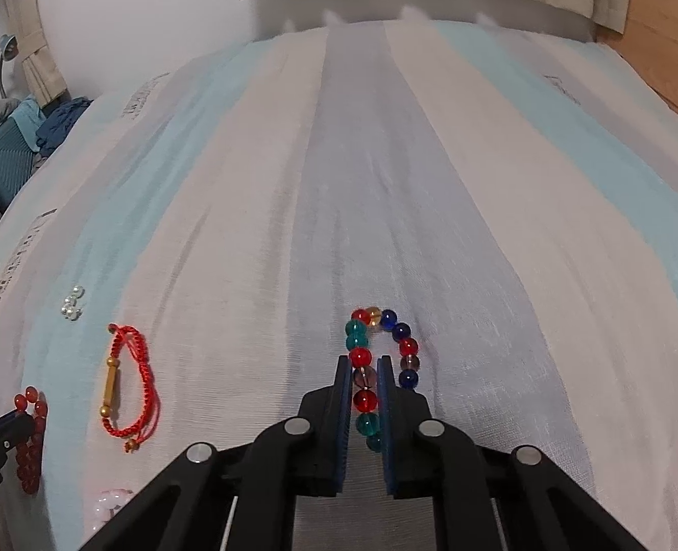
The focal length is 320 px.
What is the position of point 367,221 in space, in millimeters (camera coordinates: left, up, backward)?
(-20, 39, -222)

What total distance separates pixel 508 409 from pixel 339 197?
19.2 centimetres

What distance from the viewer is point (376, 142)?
0.985 feet

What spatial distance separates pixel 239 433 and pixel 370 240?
14.4 centimetres

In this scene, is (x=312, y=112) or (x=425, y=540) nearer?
(x=425, y=540)

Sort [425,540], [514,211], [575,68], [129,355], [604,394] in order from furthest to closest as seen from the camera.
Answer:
[575,68]
[514,211]
[129,355]
[604,394]
[425,540]

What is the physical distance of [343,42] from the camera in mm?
598

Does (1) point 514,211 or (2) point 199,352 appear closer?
(2) point 199,352

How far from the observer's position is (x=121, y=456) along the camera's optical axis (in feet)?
0.424

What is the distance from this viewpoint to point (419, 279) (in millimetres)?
183

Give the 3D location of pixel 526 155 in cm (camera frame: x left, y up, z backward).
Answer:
(-19.0, 12.7, -26.6)

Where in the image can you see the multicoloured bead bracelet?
(400,335)

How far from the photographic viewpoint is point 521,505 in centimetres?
4.5

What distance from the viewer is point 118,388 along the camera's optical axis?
0.158 metres

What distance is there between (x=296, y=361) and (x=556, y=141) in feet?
1.216

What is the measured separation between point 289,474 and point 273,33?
1.093 meters

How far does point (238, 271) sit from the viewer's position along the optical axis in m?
0.207

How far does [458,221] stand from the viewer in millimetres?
211
